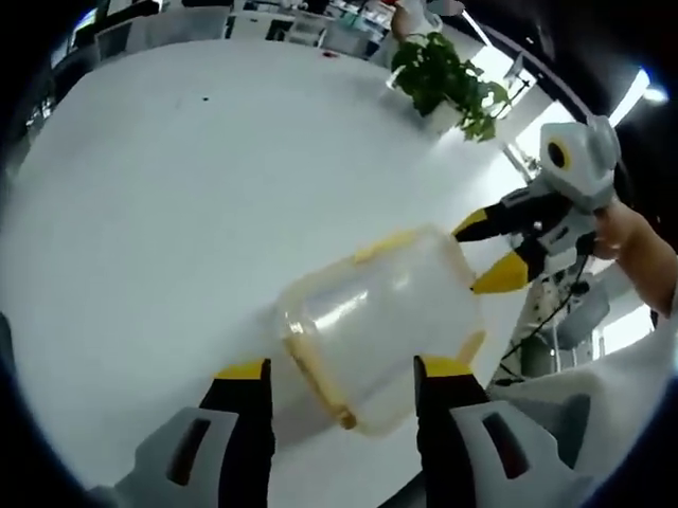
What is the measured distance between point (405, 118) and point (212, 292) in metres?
0.62

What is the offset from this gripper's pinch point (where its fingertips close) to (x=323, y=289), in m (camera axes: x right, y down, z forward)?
(-0.016, -0.020, 0.072)

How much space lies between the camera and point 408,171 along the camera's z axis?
0.37 meters

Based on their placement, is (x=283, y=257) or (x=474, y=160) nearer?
(x=283, y=257)

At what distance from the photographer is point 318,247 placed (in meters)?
0.22

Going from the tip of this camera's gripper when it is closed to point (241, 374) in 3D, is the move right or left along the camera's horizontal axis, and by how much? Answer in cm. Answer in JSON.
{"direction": "left", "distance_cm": 4.4}

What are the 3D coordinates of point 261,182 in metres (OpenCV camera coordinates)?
(-0.092, -0.080, 0.227)

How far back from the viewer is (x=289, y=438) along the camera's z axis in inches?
5.12

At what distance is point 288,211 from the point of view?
22.6cm

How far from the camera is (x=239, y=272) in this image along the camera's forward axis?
17.7cm

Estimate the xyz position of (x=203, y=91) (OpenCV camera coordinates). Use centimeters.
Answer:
(-25.1, -29.1, 26.0)

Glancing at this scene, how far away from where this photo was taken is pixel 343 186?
0.914 ft

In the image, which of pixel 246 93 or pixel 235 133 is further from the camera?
pixel 246 93

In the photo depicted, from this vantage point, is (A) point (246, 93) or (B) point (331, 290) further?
(A) point (246, 93)

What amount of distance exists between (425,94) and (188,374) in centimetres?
70.8

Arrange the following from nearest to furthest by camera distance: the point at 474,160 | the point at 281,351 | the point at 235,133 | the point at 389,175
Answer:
the point at 281,351 → the point at 235,133 → the point at 389,175 → the point at 474,160

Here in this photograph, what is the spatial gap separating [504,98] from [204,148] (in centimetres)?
72.6

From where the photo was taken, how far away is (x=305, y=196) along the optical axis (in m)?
0.24

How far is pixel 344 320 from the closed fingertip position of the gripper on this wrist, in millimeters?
66

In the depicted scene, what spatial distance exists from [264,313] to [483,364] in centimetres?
29.6

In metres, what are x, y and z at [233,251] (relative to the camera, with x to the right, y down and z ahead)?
(-0.098, -0.003, 0.182)

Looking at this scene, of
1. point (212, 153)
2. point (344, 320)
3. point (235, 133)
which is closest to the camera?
point (344, 320)

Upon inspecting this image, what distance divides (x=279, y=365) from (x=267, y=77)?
0.53 m

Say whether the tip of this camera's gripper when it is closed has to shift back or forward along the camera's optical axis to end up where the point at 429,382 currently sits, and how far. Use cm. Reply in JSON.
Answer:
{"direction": "back", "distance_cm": 4.6}

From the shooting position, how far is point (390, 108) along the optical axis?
1.707ft

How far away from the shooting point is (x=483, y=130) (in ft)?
1.69

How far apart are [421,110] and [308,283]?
1.892ft
